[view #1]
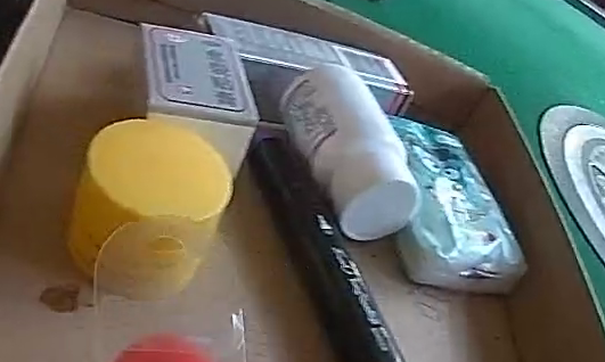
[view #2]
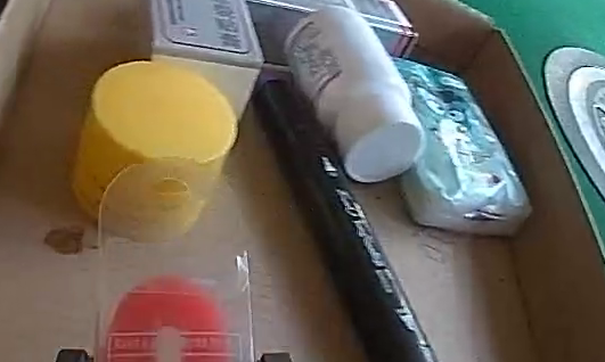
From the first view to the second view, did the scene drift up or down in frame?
Up

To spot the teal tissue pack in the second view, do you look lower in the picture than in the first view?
No

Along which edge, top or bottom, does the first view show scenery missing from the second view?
Top

